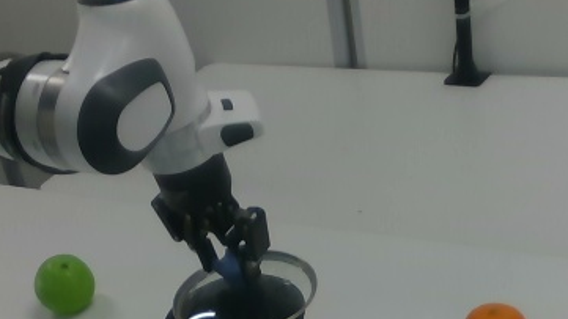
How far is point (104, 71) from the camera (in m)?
0.813
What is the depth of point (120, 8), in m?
0.823
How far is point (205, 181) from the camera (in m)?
0.961
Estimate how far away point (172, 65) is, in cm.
87.0
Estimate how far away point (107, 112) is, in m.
0.803
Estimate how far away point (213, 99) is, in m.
0.948
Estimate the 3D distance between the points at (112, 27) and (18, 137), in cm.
12.8
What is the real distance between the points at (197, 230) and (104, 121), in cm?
26.6
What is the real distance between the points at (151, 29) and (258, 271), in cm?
31.6
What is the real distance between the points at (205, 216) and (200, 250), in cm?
8.1
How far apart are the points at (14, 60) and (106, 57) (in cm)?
10.5
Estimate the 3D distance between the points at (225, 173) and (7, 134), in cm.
22.7
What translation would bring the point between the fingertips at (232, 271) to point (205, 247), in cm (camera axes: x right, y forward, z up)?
-3.0, -0.6, 2.7
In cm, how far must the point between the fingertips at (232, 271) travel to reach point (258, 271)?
4.2
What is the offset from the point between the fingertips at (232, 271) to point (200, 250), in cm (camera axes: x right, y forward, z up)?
-3.4, -1.2, 2.3
